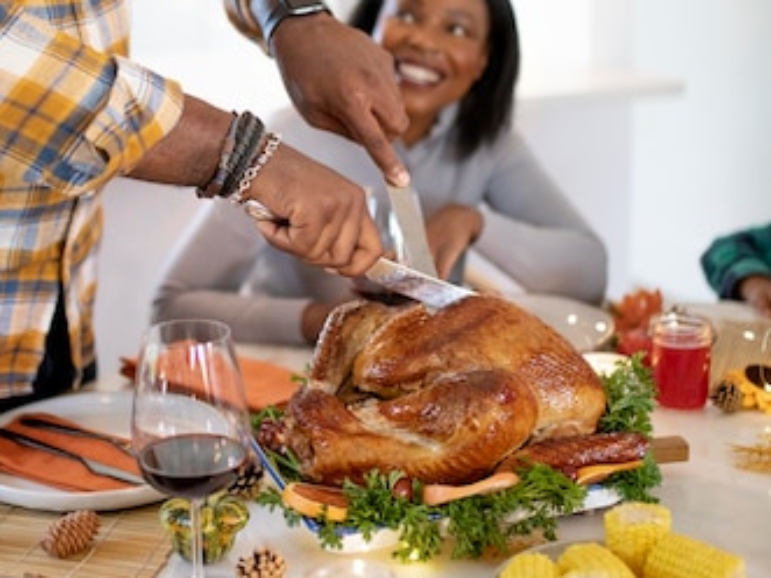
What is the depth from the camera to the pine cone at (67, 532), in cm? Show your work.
Opposite edges: (44, 535), (98, 535)
Physical size parallel to the image plane ≈ 5.1 cm
Apparent size = 98 - 44 = 54 px
Focal length ≈ 1390 px
Distance from the camera = focal length × physical size / apparent size = 1390 × 5.1 / 54 = 131.3 cm
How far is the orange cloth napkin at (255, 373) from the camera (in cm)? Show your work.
Opposite edges: (122, 358), (287, 399)
Physical size parallel to the image plane ≈ 20.8 cm
Apparent size = √((287 - 122)² + (399 - 358)²) = 170 px
Distance from the camera = focal length × physical size / apparent size = 1390 × 20.8 / 170 = 170.1 cm
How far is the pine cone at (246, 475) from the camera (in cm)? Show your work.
Opposite edges: (253, 455), (229, 494)
Physical size parallel to the image plane ≈ 4.7 cm
Apparent size = √((253 - 229)² + (494 - 455)²) = 46 px
Distance from the camera = focal length × physical size / apparent size = 1390 × 4.7 / 46 = 142.0 cm
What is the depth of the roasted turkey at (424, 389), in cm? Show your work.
Opposite edges: (287, 404), (606, 402)
Physical size parallel to the image plane ≈ 31.7 cm
Apparent size = √((606 - 287)² + (404 - 402)²) = 319 px
Distance from the camera = focal length × physical size / apparent size = 1390 × 31.7 / 319 = 138.1 cm
